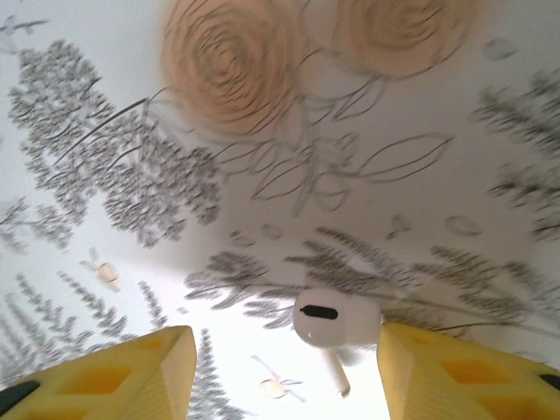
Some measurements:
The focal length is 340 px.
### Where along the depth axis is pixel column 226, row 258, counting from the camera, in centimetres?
10.5 centimetres.

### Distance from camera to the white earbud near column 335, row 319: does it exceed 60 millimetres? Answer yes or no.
Yes.

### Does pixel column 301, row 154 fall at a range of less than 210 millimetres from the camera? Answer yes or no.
Yes.

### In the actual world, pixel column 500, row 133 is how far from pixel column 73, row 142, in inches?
4.9 inches.

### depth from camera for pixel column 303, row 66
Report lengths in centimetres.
7.9 centimetres.

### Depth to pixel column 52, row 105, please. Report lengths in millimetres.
112 millimetres.

